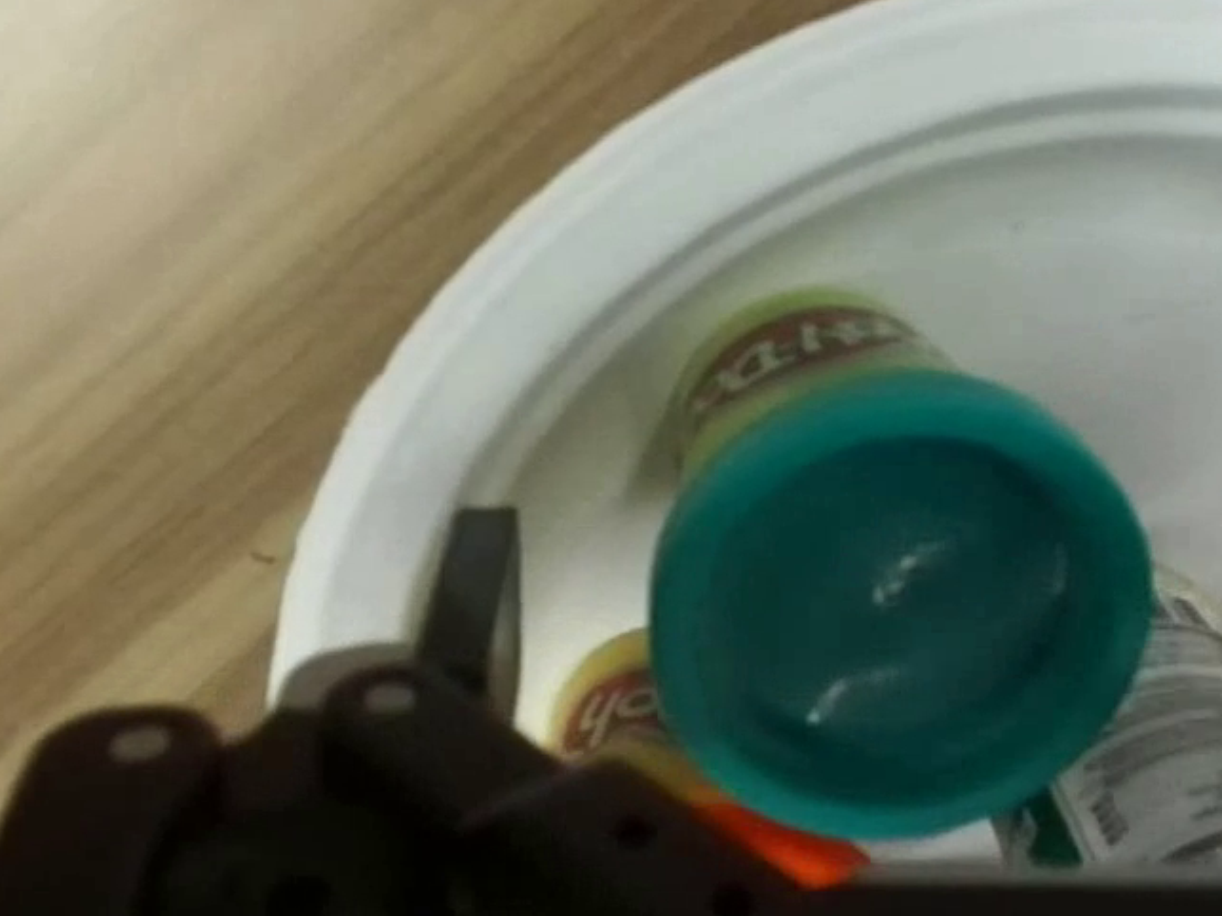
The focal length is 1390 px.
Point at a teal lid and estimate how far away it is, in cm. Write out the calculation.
Position in the image: (901, 609)
Endpoints: (701, 770), (1076, 436)
Size in pixels = sqrt((1076 - 701)**2 + (770 - 436)**2) = 502 px
Actual size ~ 5.1 cm
Depth = focal length * actual size / size in pixels = 1390 * 5.1 / 502 = 14.1 cm
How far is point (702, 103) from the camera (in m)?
0.158
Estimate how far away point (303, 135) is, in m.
0.176
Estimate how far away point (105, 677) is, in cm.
20.4
